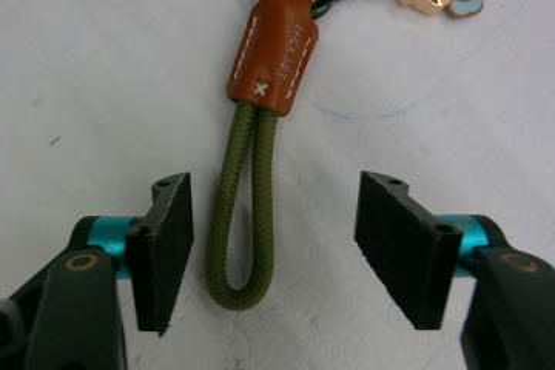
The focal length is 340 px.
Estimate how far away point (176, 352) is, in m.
0.116
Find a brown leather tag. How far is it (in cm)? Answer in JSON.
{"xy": [279, 37], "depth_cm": 10.4}
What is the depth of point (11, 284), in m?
0.113
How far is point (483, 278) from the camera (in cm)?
6.0
